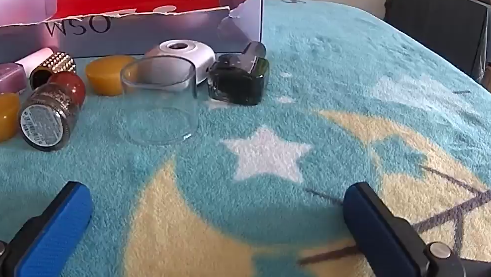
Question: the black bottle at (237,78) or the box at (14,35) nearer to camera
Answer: black bottle

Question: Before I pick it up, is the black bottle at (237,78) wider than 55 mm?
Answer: No

